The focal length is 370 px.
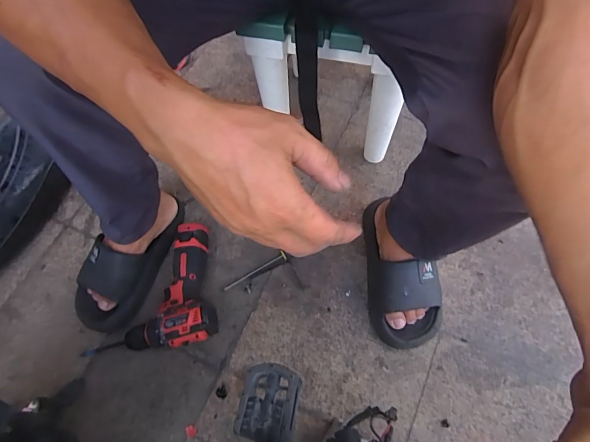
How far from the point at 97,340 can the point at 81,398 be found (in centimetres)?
8.7

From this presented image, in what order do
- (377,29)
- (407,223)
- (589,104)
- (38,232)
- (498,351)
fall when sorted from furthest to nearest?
(38,232) > (498,351) > (407,223) > (377,29) > (589,104)

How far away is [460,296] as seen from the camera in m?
0.640

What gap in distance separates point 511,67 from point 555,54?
2.4cm

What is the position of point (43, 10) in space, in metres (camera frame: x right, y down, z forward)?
(-0.147, -0.124, 0.218)

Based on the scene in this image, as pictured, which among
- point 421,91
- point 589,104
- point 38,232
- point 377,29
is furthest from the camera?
point 38,232

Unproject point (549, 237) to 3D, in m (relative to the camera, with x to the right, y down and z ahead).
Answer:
(0.132, 0.008, 0.194)

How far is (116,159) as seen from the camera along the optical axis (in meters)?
0.453

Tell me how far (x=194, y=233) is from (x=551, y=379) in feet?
2.025

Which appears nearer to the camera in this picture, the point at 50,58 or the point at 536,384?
the point at 50,58

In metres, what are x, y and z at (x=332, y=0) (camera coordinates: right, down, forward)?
(0.045, -0.264, 0.446)

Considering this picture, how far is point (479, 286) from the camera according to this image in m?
0.645

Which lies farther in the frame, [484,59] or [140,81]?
[484,59]

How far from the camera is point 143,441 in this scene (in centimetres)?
55.9

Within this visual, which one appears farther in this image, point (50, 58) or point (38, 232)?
point (38, 232)

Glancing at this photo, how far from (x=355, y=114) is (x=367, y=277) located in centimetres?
36.8

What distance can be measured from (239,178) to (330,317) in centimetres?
46.1

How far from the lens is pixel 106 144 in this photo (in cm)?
42.3

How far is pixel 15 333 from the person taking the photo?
2.073 feet

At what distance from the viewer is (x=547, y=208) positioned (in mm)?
194

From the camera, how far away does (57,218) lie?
71.9cm

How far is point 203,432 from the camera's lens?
56.5 centimetres

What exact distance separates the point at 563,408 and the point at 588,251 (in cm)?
53.0
